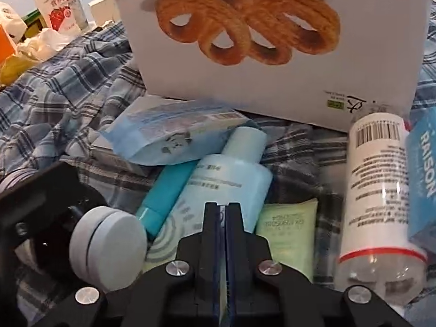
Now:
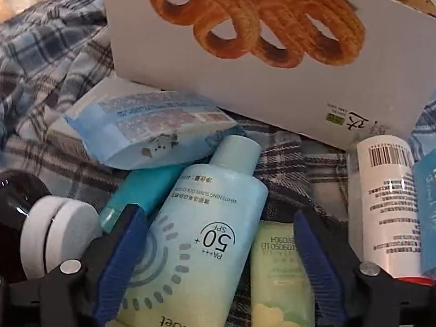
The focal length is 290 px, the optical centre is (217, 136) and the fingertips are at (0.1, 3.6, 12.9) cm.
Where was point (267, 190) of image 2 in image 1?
[271, 175]
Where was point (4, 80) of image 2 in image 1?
[53, 110]
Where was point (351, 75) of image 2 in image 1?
[338, 61]
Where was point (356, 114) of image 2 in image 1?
[353, 96]
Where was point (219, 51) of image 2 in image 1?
[223, 59]
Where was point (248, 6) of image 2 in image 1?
[235, 16]
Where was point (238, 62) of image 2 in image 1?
[240, 66]
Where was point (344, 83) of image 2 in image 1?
[334, 70]
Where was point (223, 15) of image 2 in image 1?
[218, 28]
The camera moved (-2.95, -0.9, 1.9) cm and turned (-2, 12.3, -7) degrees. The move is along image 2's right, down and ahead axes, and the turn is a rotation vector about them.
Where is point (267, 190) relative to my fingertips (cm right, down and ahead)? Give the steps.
Same point in image 1: (271, 175)
Lens distortion: small
Corrected for the turn = (271, 175) rotated by (2, -12.3, 7) degrees = (204, 167)
Disparity in x = 204 − 267 = -63 px
Pixels from centre = 204 − 217 = -13 px
Depth = (focal length × move right − pixels from centre × move ahead) / disparity = (290 × (-2.95) − (-13) × 1.9) / (-63) = (-855.5 − (-24.7)) / (-63) = -830.8 / (-63) = 13.2 cm
Right of the camera = (x − centre x) × depth / focal length = (267 − 217) × 13.2 / 290 = 2.3 cm
Down from the camera = (y − centre y) × depth / focal length = (190 − 136) × 13.2 / 290 = 2.5 cm
Offset = (right, down, depth) − fingertips = (2.3, 2.5, 13.2) − (0.1, 3.6, 12.9) = (2.2, -1.1, 0.3) cm
Between the fingers? maybe
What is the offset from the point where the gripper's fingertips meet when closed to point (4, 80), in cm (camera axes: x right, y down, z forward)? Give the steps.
Same point in image 1: (53, 110)
Lens distortion: too large to triangulate
Depth ≈ 20.0 cm
Right of the camera ≈ -18.7 cm
Down from the camera ≈ -4.9 cm
Offset = (right, down, depth) − fingertips = (-18.7, -4.9, 20.0) − (0.1, 3.6, 12.9) = (-18.8, -8.5, 7.1) cm
Between the fingers? no
